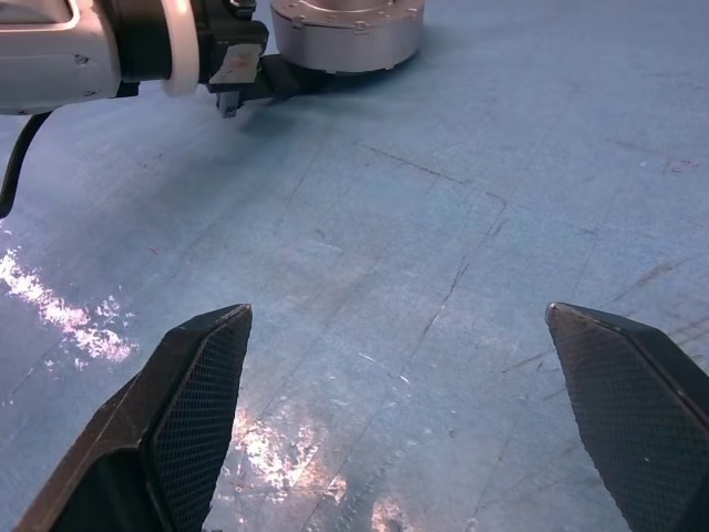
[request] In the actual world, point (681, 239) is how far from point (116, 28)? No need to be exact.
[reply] The Euclidean distance from point (681, 239) to point (116, 28) measures 26 cm.
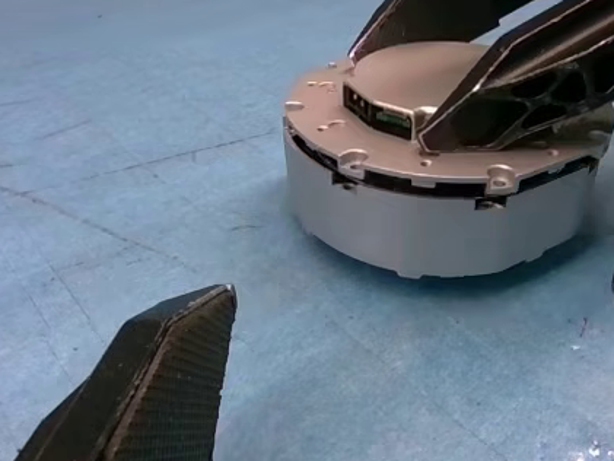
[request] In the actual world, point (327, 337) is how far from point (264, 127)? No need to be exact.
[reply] The Euclidean distance from point (327, 337) to point (264, 127) measures 11 cm.
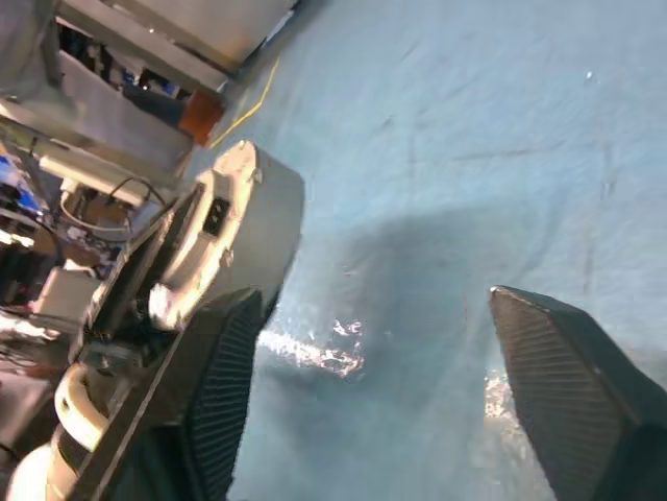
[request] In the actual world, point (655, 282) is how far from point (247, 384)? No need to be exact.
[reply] The Euclidean distance from point (655, 282) to point (247, 384) measures 13 cm.
